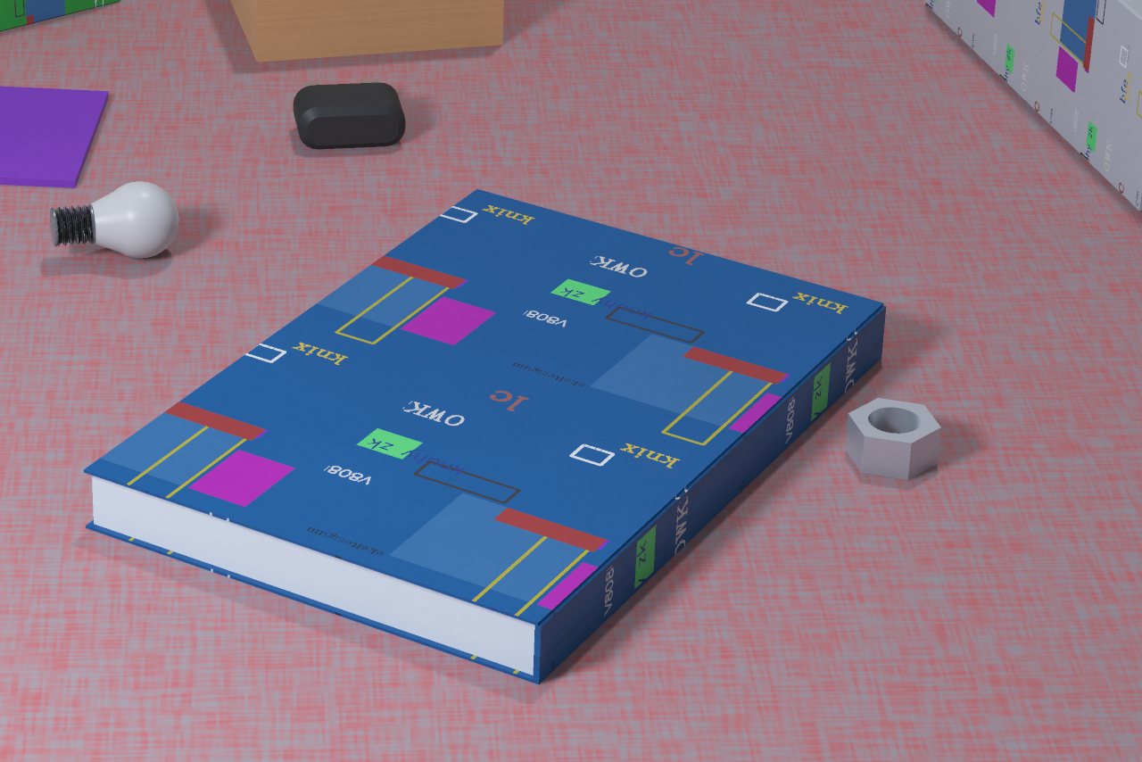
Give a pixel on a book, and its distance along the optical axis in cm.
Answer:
[491, 430], 107.0 cm

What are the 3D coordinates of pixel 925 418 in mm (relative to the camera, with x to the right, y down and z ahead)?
(112, 12, 1099)

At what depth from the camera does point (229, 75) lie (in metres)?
1.34

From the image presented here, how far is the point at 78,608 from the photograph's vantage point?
3.318 feet

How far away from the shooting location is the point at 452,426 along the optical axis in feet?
3.51

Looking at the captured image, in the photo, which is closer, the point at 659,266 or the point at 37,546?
the point at 37,546

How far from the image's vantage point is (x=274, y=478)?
1.04 metres

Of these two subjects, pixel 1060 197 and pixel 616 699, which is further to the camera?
pixel 1060 197

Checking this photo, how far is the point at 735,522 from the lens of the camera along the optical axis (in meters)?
1.07

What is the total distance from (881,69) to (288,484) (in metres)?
0.42

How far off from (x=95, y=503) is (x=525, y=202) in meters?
0.23

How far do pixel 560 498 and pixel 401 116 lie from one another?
0.29m

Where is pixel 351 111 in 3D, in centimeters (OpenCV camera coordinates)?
(-8.0, -9.9, 128.2)

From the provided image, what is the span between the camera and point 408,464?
1050 mm

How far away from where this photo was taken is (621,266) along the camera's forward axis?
1.17 m

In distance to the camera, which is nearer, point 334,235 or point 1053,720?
point 1053,720

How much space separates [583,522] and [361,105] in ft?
1.01

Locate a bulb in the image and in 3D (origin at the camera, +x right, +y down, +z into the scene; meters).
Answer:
(120, 221), at (-0.154, -0.054, 1.191)

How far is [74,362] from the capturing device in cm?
114.0
